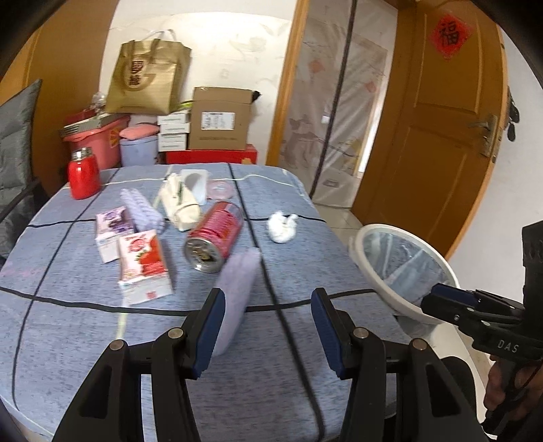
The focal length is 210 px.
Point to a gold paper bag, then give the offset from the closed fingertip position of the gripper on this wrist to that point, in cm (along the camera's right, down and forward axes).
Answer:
(148,78), offset (-43.8, -60.9, 36.2)

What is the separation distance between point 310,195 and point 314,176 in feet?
0.524

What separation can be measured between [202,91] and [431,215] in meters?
1.101

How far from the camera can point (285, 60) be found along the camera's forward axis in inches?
28.71

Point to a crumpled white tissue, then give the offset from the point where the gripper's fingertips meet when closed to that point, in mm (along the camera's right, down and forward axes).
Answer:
[282, 226], offset (18, -50, 152)

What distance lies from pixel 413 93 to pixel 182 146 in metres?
1.330

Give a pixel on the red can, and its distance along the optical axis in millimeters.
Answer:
(217, 236), 213 millimeters

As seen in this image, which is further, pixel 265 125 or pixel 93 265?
pixel 265 125

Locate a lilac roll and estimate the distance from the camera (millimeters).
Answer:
[238, 289], 179 millimeters

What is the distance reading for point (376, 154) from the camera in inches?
50.85

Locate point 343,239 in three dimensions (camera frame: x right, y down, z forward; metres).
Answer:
(0.490, 0.015, 1.315)

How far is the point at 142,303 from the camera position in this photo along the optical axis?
17.4 centimetres

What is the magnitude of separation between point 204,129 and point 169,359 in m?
0.852

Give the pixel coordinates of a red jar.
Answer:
[83,175]

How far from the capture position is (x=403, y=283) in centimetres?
40.7

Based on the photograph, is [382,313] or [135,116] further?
[135,116]

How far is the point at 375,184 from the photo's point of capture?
1.319 metres

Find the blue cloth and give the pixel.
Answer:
(85, 340)

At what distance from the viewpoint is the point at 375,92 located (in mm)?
1094

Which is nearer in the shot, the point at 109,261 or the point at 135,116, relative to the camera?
the point at 109,261

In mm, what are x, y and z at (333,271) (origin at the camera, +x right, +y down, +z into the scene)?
(82, 43, 255)

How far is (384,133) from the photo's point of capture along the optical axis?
3.886ft

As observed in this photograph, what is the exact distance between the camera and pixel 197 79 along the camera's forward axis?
0.718 metres
